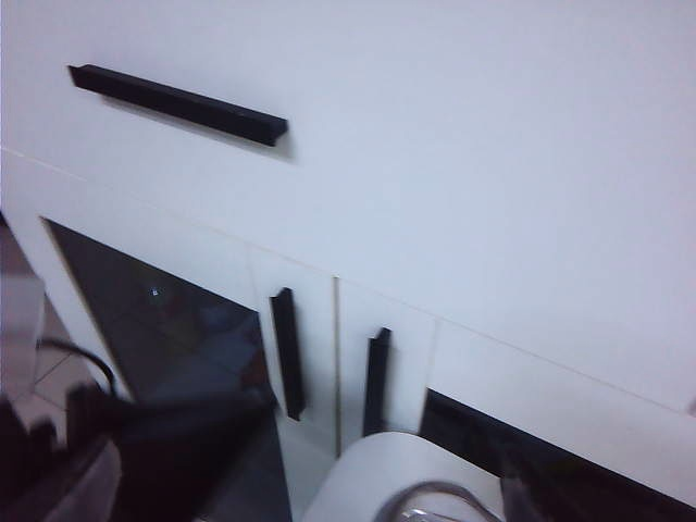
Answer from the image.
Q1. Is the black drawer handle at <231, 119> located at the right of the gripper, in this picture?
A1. no

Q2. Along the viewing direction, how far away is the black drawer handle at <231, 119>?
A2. 25 centimeters

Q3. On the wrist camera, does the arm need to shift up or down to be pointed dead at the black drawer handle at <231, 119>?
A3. up

